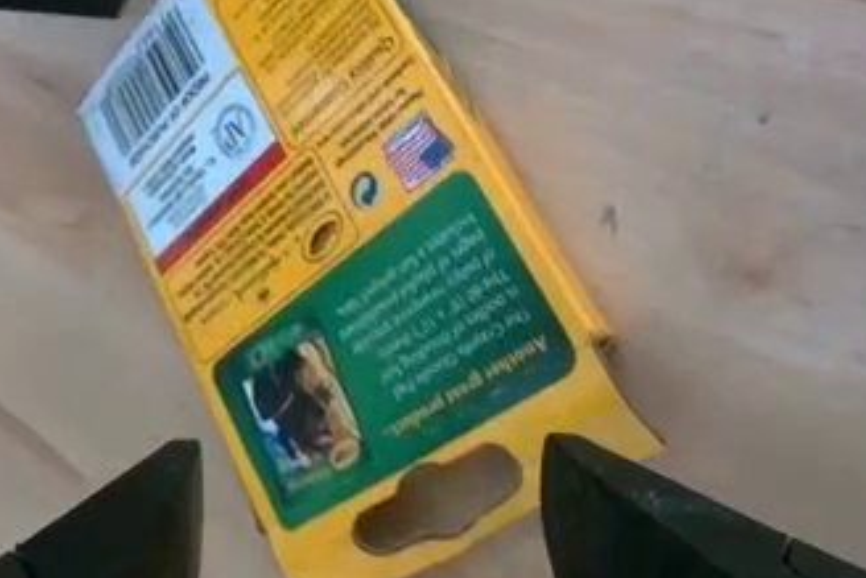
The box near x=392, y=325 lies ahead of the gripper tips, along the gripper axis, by 3 centimetres.
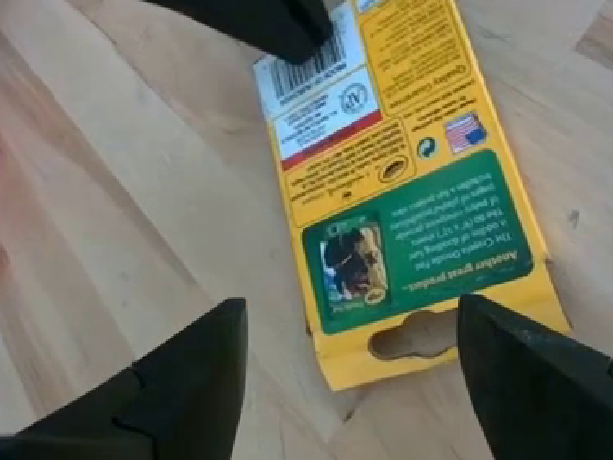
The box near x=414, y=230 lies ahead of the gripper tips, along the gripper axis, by 4 centimetres.
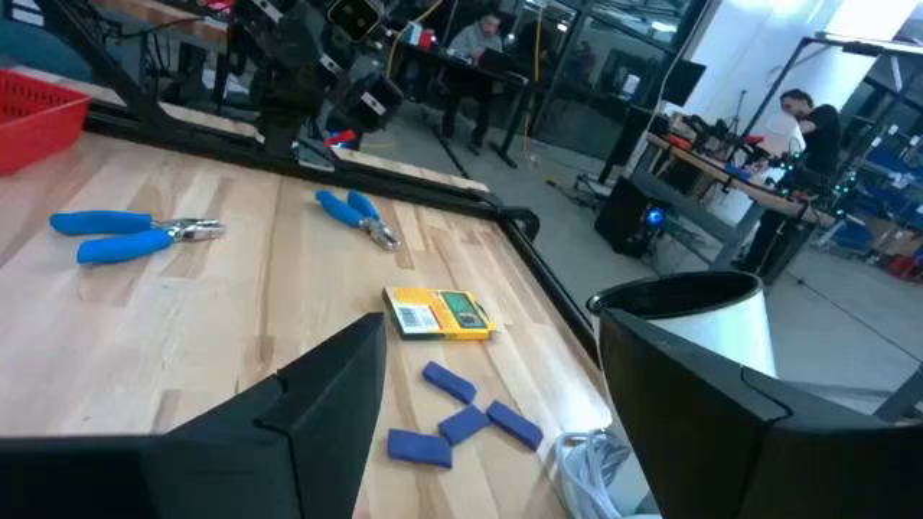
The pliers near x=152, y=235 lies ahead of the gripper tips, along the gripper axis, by 31 centimetres.
